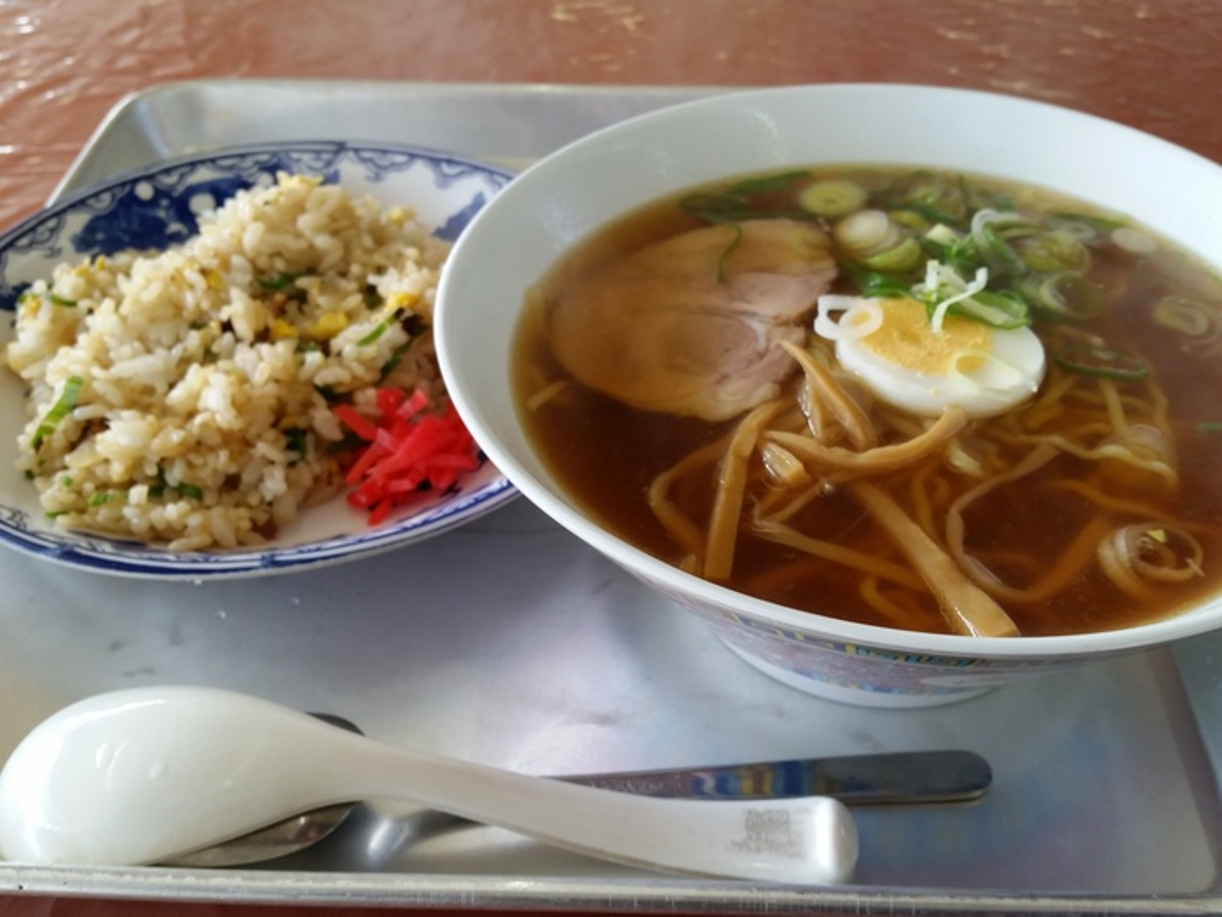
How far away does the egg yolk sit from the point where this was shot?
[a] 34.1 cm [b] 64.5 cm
[a] 34.1 cm
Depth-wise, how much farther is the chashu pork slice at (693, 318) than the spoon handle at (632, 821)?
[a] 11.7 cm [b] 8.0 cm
[b] 8.0 cm
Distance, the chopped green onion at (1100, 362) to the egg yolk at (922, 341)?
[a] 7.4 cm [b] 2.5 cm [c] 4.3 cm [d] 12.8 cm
[c] 4.3 cm
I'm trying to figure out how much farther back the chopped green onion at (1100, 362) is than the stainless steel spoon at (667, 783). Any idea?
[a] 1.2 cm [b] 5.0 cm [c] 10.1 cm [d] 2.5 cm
[b] 5.0 cm
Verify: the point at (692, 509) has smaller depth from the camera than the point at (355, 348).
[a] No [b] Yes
[b] Yes
